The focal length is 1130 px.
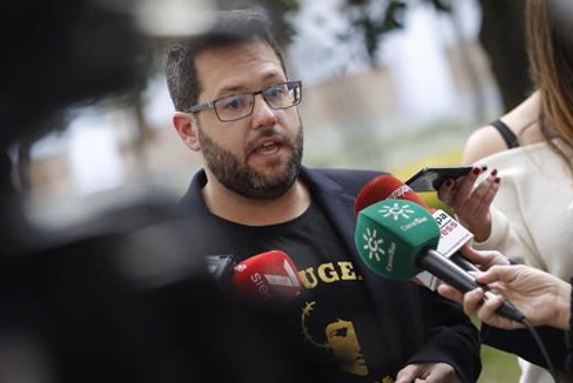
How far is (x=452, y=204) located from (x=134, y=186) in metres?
1.58

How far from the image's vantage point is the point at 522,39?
23.3ft

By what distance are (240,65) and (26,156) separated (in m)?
1.09

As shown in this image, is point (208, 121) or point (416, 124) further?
point (416, 124)

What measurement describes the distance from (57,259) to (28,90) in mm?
152

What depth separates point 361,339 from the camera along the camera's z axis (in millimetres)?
2406

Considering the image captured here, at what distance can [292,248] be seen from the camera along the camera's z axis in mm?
2492

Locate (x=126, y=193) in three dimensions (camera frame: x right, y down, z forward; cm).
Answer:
(-14, 0, 101)

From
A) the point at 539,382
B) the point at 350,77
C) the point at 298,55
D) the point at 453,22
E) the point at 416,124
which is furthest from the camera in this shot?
the point at 416,124

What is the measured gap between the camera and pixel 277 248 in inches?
98.1

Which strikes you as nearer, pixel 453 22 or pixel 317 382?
pixel 317 382

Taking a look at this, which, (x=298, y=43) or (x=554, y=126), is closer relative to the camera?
(x=298, y=43)

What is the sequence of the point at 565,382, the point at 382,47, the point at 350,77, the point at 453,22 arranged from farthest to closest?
the point at 350,77
the point at 453,22
the point at 382,47
the point at 565,382

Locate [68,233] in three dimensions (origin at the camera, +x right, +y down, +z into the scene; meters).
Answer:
(-0.19, 0.04, 0.98)

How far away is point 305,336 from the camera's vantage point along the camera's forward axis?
208 centimetres

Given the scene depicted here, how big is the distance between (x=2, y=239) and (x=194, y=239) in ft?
0.72

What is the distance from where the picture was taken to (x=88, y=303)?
39.4 inches

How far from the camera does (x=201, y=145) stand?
2.56 m

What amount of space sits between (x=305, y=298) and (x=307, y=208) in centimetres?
35

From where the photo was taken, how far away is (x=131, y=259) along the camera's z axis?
102 centimetres

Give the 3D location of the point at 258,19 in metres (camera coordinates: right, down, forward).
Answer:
(-0.03, -0.19, 1.24)

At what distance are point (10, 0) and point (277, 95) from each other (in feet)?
5.26

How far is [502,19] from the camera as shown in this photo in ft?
24.2
